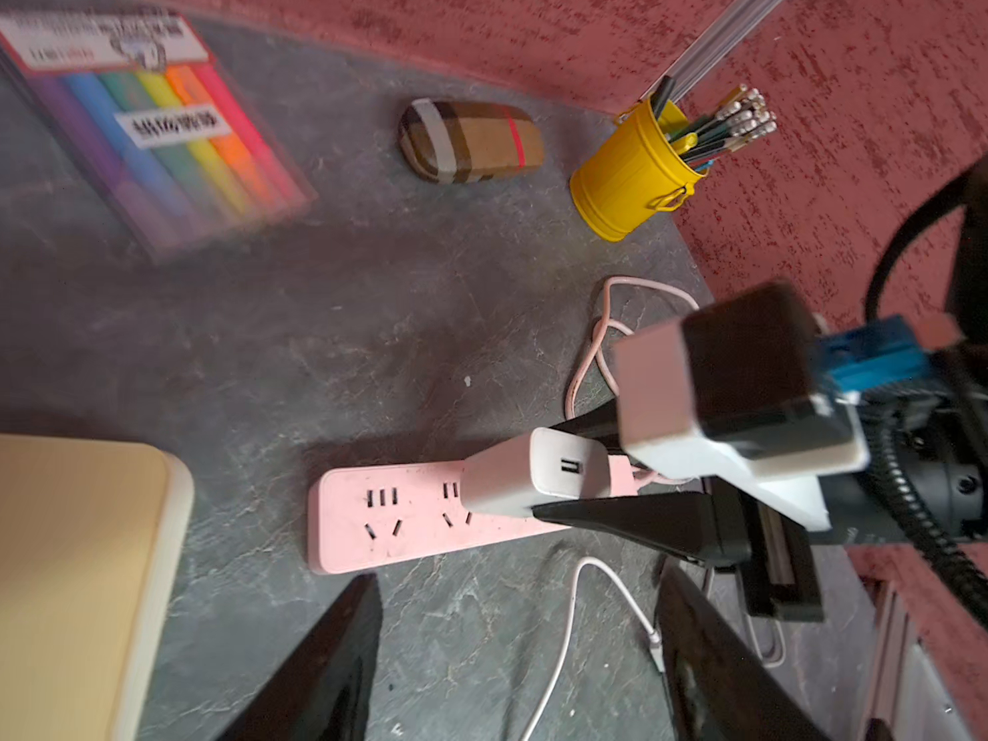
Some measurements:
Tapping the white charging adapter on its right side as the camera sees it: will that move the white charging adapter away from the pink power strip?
no
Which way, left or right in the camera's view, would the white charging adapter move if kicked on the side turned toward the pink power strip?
right
